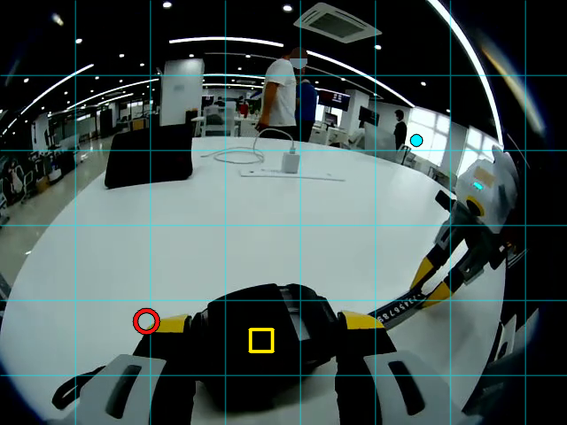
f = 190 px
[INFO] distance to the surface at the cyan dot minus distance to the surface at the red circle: 3.78 m.
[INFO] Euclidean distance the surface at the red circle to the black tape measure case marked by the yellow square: 0.13 m.
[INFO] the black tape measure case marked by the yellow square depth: 0.07 m.
